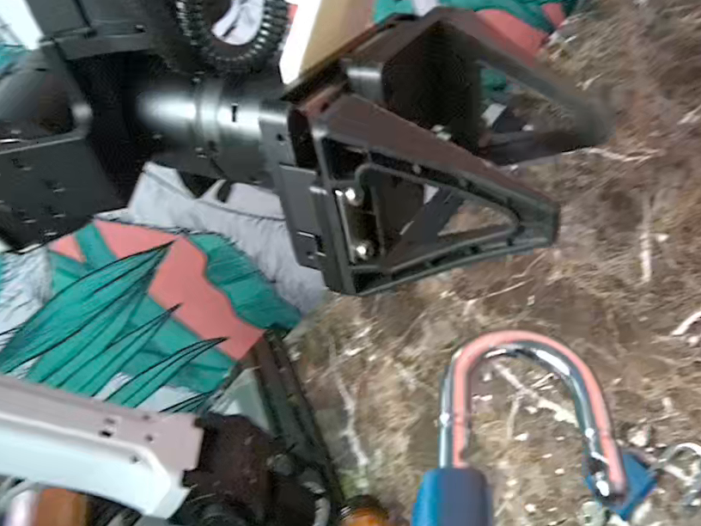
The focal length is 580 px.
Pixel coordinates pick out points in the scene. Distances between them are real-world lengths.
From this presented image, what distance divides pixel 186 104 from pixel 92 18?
42 mm

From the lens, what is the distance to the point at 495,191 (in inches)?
7.09

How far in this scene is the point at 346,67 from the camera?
0.215 meters

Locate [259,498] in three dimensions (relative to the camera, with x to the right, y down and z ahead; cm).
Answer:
(-6.9, 18.1, 48.1)

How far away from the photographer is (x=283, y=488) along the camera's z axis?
0.523 metres

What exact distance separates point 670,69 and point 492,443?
394 millimetres

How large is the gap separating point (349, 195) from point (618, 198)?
403mm

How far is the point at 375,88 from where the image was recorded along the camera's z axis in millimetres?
213

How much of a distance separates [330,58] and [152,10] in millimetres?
69

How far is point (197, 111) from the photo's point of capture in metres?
0.257

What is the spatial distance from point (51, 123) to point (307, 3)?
0.423 feet

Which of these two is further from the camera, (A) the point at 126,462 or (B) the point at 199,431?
(B) the point at 199,431

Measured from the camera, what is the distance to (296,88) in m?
0.213

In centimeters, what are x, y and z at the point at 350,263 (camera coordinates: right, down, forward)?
(0.2, 0.1, 20.9)

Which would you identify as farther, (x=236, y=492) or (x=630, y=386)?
(x=236, y=492)

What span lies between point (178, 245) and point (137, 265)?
0.050m

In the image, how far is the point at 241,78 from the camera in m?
0.248

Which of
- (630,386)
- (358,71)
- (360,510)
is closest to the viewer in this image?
(358,71)

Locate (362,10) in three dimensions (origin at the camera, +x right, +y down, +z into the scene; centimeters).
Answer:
(0.7, -8.7, 22.2)

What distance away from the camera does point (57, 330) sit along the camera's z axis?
74.3 cm

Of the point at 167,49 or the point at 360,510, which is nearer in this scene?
the point at 167,49

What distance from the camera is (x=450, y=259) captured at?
0.658 ft

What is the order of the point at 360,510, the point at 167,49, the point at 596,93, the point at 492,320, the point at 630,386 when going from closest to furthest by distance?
1. the point at 167,49
2. the point at 630,386
3. the point at 360,510
4. the point at 492,320
5. the point at 596,93
